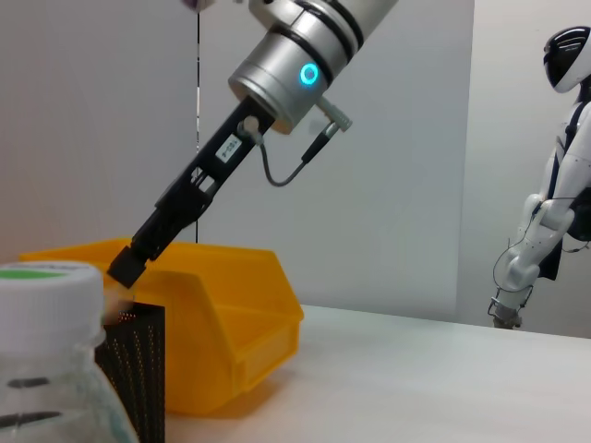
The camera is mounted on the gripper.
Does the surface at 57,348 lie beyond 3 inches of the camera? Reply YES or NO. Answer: YES.
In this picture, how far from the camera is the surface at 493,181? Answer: 96 inches.
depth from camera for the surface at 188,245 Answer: 23 inches.
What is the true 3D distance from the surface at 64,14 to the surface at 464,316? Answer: 89 inches.
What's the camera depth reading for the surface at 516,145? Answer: 95 inches.
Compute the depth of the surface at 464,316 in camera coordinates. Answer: 100 inches.
